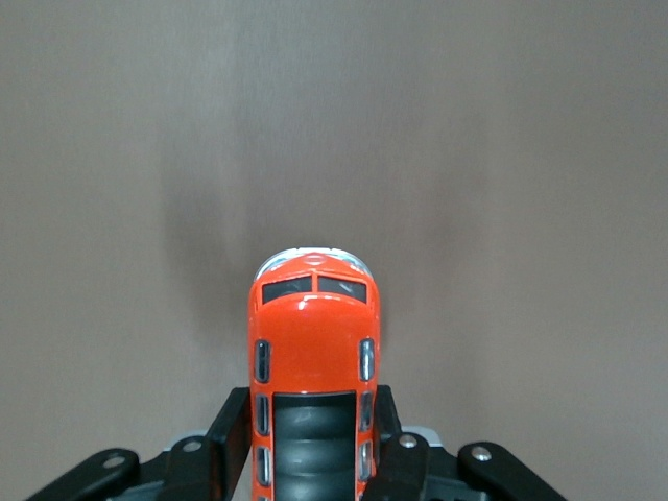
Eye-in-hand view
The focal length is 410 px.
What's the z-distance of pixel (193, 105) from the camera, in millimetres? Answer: Estimated at 170 mm.
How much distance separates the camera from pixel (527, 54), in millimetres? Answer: 182 mm from the camera.
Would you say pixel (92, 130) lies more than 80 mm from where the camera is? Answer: yes
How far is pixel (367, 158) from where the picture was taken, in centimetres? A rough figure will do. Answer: Roughly 18 cm.
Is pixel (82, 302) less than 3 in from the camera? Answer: no
